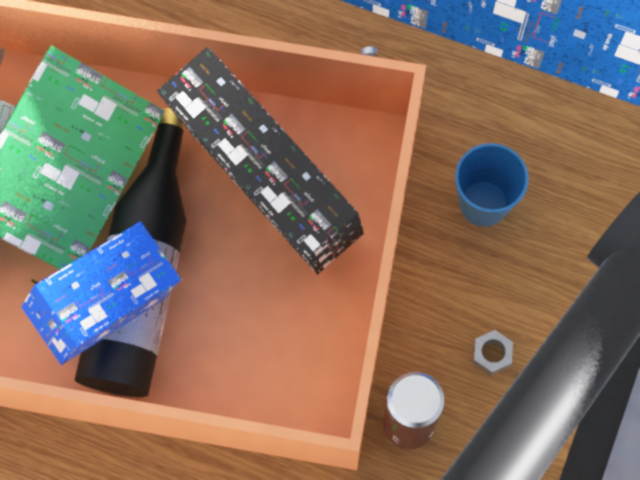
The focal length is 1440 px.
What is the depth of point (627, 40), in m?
1.77
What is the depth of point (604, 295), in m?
1.14
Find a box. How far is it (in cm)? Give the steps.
Location: (262, 160)
Edge pixels: (182, 69), (343, 250)
Size in the image = √((343 - 182)² + (250 - 69)²) = 242 px
Physical size ≈ 24.8 cm
Distance = focal length × physical size / size in the image = 1440 × 24.8 / 242 = 147.6 cm
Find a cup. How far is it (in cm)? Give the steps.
Location: (490, 183)
Edge pixels: (461, 208), (516, 153)
Size in the image = √((516 - 461)² + (208 - 153)²) = 78 px
Physical size ≈ 8.1 cm
Distance = focal length × physical size / size in the image = 1440 × 8.1 / 78 = 149.5 cm
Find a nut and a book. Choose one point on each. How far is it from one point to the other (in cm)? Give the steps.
Nut: at (497, 341), depth ≈ 148.6 cm
Book: at (68, 157), depth ≈ 146.2 cm
Difference in the image plane ≈ 47.7 cm
Depth difference = 148.6 - 146.2 = 2.4 cm
Straight-line distance = √(difference in the image plane² + depth difference²) = √(47.7² + 2.4²) = 47.8 cm
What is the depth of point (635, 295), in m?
1.15
